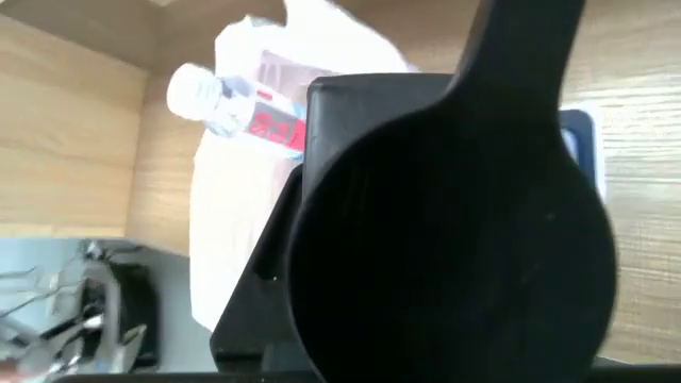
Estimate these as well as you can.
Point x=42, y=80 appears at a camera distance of fifty-seven centimetres.
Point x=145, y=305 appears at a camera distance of one hundred sixty-eight centimetres.
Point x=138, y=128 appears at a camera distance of sixty-seven centimetres.
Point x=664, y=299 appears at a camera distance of twenty-five centimetres.
